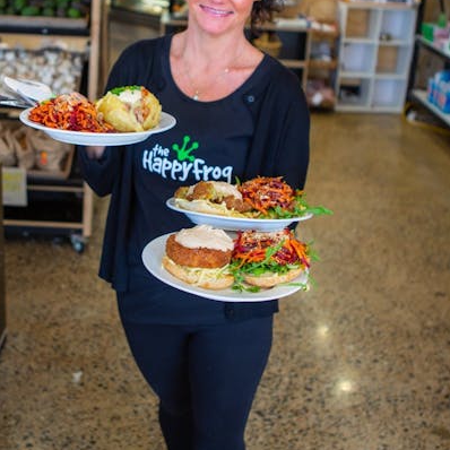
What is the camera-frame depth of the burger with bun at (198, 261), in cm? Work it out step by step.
Opposite edges: (162, 256), (231, 256)
Physical span parallel to the image plane ≈ 14.8 cm
Span in pixels = 231 - 162 = 69 px
Focal length ≈ 720 px
Depth = focal length * physical span / span in pixels = 720 * 14.8 / 69 = 154.4 cm
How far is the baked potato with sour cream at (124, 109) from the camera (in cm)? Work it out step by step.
Opposite edges: (96, 109), (161, 109)
Physical span parallel to the image plane ≈ 14.9 cm
Span in pixels = 161 - 96 = 65 px
Depth = focal length * physical span / span in pixels = 720 * 14.9 / 65 = 165.0 cm
